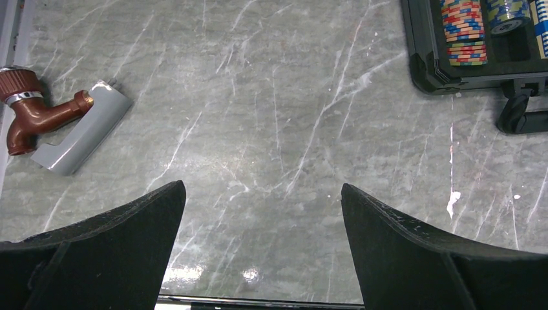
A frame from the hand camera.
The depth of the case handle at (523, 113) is 316 mm.
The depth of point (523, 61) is 298 mm.
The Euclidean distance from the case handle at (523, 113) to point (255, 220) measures 330 mm.
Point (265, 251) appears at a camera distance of 309 mm.
